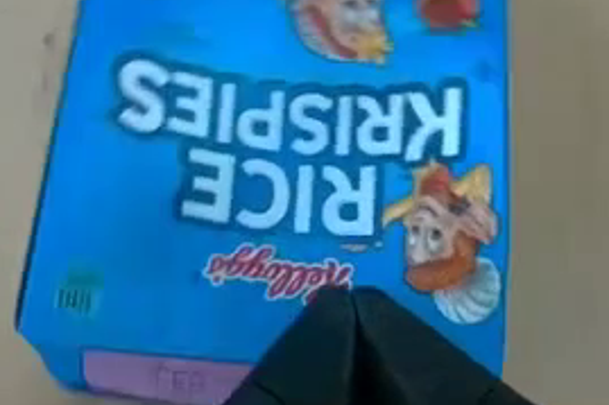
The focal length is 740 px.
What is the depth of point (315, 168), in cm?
11.5
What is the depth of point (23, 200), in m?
0.157
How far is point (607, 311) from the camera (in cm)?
15.2
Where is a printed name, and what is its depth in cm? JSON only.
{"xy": [309, 268], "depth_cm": 11.0}
